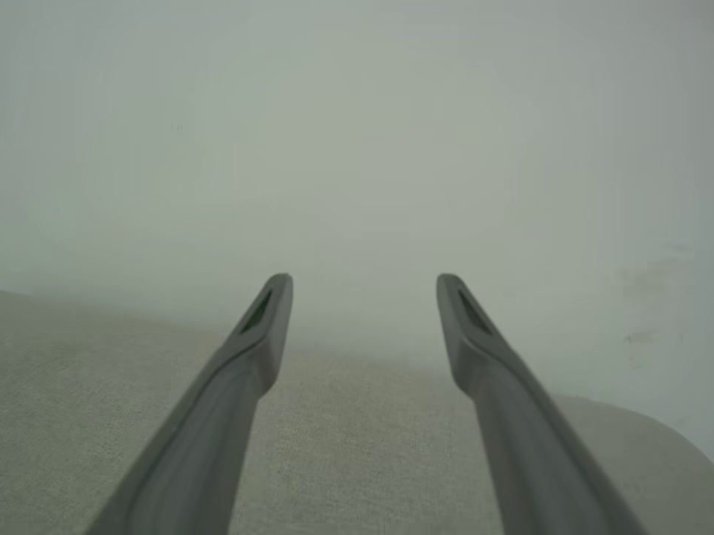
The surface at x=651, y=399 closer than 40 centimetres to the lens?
nope
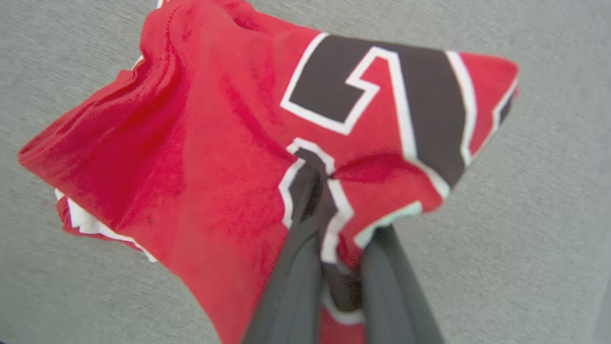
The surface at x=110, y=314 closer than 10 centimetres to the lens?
nope
